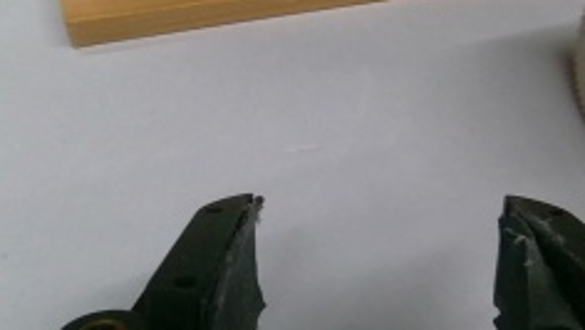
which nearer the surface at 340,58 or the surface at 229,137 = surface at 229,137
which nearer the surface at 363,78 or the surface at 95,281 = surface at 95,281
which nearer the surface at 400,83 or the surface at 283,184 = surface at 283,184
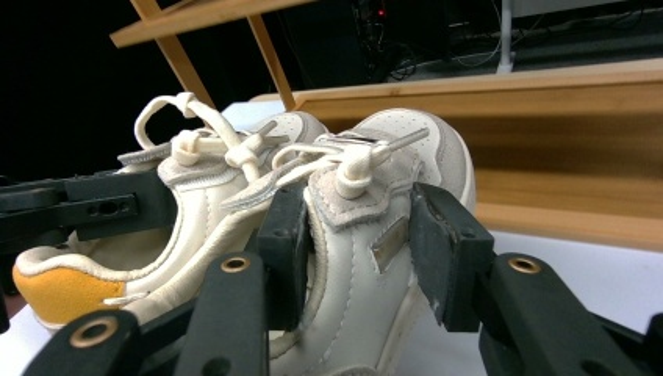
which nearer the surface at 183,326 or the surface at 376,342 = surface at 183,326
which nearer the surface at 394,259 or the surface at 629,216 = surface at 394,259
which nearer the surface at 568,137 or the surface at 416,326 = surface at 416,326
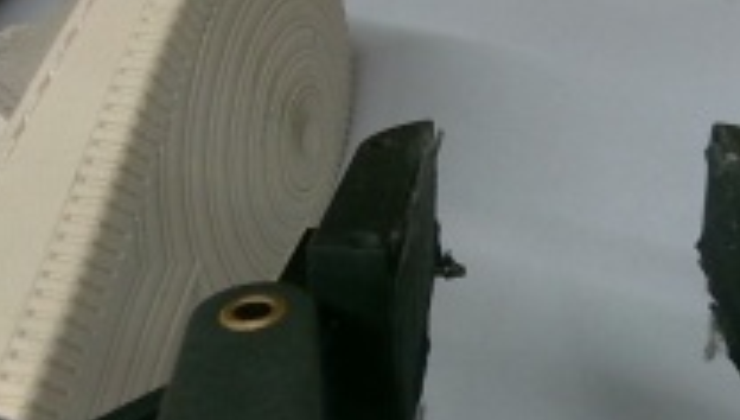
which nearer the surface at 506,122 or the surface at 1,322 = surface at 1,322
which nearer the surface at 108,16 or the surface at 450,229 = surface at 108,16
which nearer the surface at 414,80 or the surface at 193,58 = surface at 193,58
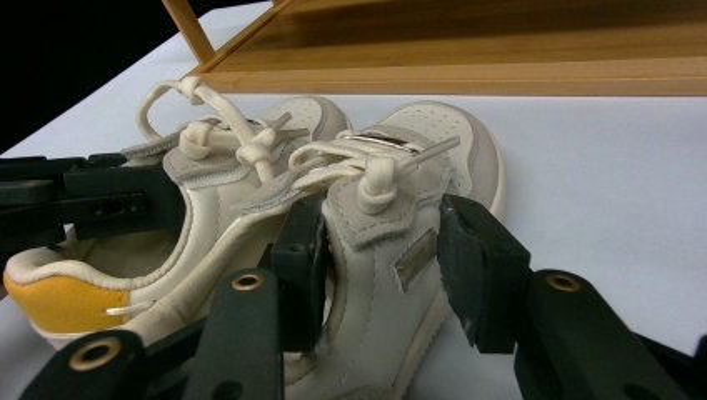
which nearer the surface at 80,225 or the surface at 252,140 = surface at 80,225
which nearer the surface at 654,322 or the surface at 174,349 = surface at 174,349
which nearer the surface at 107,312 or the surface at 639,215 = surface at 107,312
